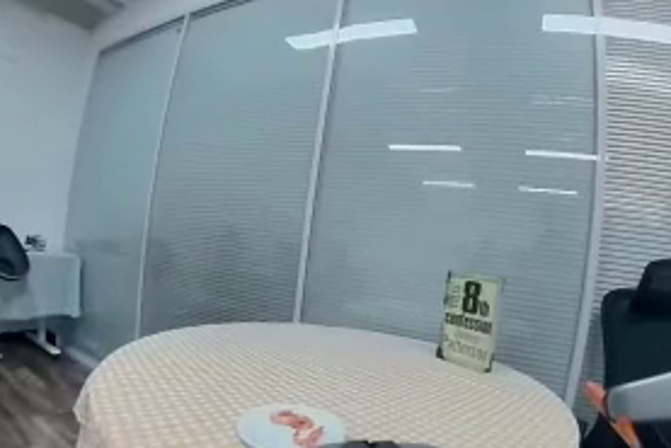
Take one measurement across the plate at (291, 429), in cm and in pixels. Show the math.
True span: about 15.1 cm
Edges: (238, 431), (345, 431)
Span in the image = 345 - 238 = 107 px
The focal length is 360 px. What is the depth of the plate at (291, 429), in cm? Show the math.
Depth = focal length * true span / span in the image = 360 * 15.1 / 107 = 50.8 cm
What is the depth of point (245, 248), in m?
1.655
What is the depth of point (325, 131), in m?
1.522
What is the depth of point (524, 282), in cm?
120.8
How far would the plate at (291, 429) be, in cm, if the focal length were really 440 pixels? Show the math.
Depth = focal length * true span / span in the image = 440 * 15.1 / 107 = 62.1 cm
